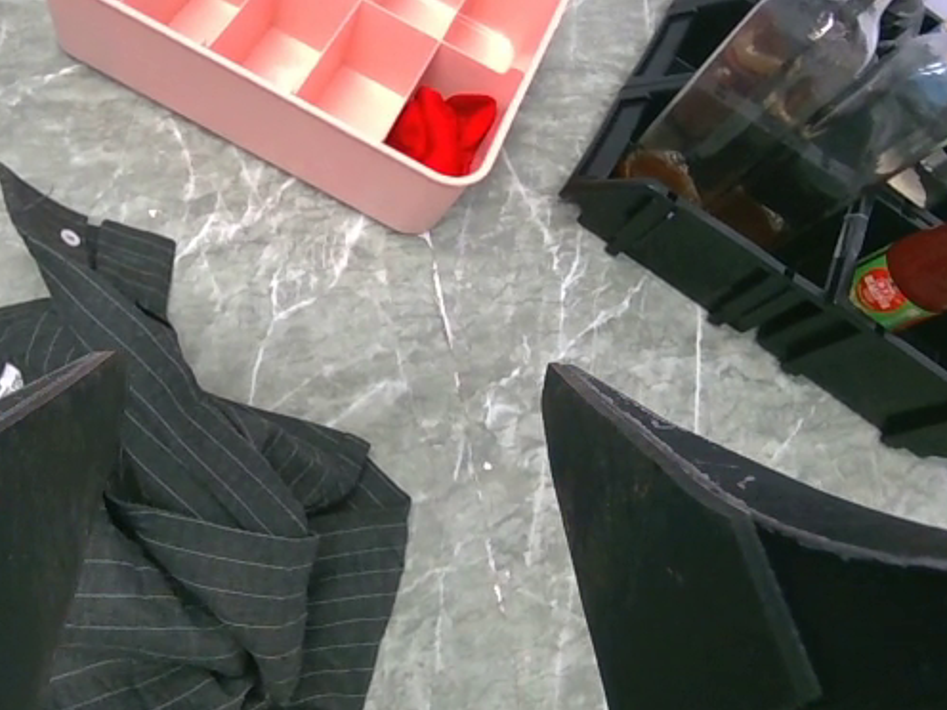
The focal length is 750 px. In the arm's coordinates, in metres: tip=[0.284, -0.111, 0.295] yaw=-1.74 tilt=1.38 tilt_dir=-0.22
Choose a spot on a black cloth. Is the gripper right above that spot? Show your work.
Black cloth: pixel (243, 569)
Where the gripper would land: (231, 532)
Offset right in the image ≈ 0.006 m
Offset up in the image ≈ -0.013 m
Image right, in the arm's axes = (cos(yaw), sin(yaw)) = (cos(-1.74), sin(-1.74)) = (-0.168, -0.986)
Image up, in the arm's axes = (-sin(yaw), cos(yaw)) = (0.986, -0.168)
Move = offset right * image right + offset up * image up = 0.006 * (-0.168, -0.986) + (-0.013) * (0.986, -0.168) = (-0.014, -0.004) m
New position = tip + move = (0.284, -0.111) + (-0.014, -0.004) = (0.270, -0.115) m
Distance to move = sqrt((-0.014)^2 + (-0.004)^2) = 0.015 m
Lined up (within 0.02 m)? 0.015 < 0.02, so yes
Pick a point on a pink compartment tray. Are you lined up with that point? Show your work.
Pink compartment tray: pixel (285, 29)
Where the gripper would land: (231, 532)
Offset right in the image ≈ 0.011 m
Offset up in the image ≈ 0.366 m
Image right, in the arm's axes = (cos(yaw), sin(yaw)) = (cos(-1.74), sin(-1.74)) = (-0.168, -0.986)
Image up, in the arm's axes = (-sin(yaw), cos(yaw)) = (0.986, -0.168)
Move = offset right * image right + offset up * image up = 0.011 * (-0.168, -0.986) + 0.366 * (0.986, -0.168) = (0.359, -0.072) m
New position = tip + move = (0.284, -0.111) + (0.359, -0.072) = (0.643, -0.183) m
Distance to move = sqrt(0.359^2 + (-0.072)^2) = 0.366 m
Lined up (within 0.02 m)? 0.366 >= 0.02, so no
